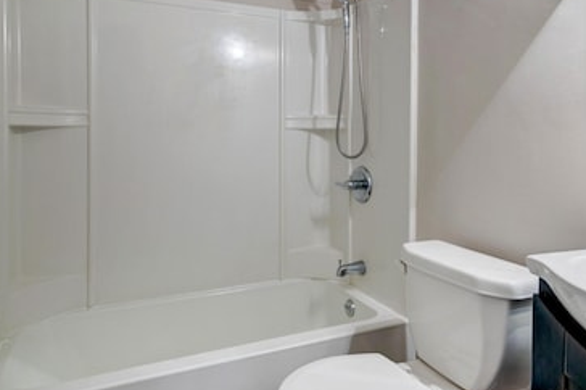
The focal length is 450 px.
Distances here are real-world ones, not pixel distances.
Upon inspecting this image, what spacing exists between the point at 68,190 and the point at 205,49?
891mm

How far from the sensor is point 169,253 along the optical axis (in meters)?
2.23

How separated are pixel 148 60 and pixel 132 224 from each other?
0.77m

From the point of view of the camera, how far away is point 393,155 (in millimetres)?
1951

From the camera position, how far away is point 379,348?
6.08 feet

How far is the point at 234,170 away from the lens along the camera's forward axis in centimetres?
231

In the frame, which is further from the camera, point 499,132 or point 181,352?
point 181,352

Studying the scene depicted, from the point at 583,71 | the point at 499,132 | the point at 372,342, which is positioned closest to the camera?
the point at 583,71

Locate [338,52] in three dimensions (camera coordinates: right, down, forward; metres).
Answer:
(0.25, -0.77, 2.31)

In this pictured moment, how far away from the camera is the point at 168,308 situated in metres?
2.21

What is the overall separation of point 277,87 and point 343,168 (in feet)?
1.82

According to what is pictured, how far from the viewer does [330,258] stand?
2.48 meters

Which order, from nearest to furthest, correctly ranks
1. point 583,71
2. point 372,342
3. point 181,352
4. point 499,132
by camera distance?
1. point 583,71
2. point 499,132
3. point 372,342
4. point 181,352

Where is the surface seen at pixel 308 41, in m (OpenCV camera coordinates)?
(0.09, -0.85, 2.36)

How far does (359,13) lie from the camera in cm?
210

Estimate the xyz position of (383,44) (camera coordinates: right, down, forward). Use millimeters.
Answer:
(420, -694, 1948)

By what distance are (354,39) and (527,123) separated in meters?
1.08

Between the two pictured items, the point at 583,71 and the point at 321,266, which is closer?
the point at 583,71

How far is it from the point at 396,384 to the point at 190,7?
5.97 ft

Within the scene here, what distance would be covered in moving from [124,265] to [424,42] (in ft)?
5.43

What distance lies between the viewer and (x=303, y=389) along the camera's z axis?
4.31 ft

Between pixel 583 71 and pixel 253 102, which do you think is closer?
pixel 583 71

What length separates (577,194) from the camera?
1.21 meters
